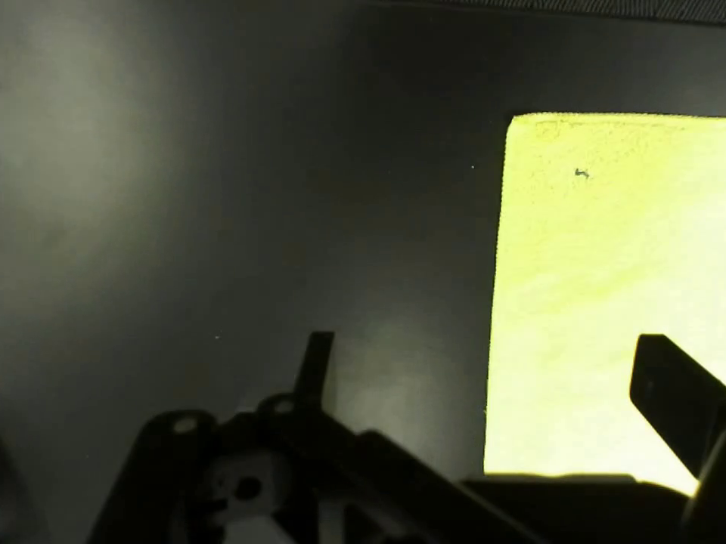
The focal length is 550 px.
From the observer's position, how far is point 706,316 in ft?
1.234

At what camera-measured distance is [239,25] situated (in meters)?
0.320

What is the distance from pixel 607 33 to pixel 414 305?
205 mm

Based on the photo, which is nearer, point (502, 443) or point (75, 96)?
point (75, 96)

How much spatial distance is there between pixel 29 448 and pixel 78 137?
283 millimetres

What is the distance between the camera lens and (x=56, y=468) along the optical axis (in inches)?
19.12

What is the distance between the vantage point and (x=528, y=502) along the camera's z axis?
0.089 meters

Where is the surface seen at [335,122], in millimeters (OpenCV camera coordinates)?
(-17, -92, 339)

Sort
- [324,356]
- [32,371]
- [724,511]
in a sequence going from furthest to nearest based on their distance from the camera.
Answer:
[32,371], [324,356], [724,511]

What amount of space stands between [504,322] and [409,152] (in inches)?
5.50

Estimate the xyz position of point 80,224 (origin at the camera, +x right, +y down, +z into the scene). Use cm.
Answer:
(-19.0, -3.2, 38.2)

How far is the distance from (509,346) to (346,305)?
12.2cm

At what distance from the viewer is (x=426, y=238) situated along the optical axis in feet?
1.206

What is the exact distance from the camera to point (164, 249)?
38.6 cm

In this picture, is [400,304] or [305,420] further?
[400,304]

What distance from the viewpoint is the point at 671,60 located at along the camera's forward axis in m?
0.309

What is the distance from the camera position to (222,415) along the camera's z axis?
1.469ft

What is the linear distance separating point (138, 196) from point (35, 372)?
181 millimetres

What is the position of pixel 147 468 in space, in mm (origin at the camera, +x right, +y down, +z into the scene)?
(-37, 34, 97)

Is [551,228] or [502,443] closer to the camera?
[551,228]

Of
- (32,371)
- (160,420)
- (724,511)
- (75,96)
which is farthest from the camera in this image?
(32,371)

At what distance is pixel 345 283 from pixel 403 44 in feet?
0.521

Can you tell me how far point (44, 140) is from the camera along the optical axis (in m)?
0.358
